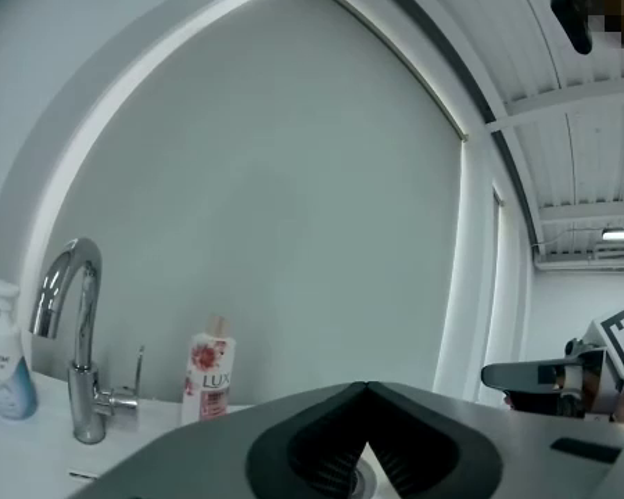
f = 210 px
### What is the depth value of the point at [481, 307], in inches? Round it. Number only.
32

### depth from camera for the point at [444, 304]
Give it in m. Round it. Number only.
0.89

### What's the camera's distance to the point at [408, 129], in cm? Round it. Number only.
89

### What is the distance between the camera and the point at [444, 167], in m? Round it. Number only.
1.03

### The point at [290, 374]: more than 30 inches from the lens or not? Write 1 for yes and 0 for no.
0

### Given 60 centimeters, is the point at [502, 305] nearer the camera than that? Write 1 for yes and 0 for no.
0

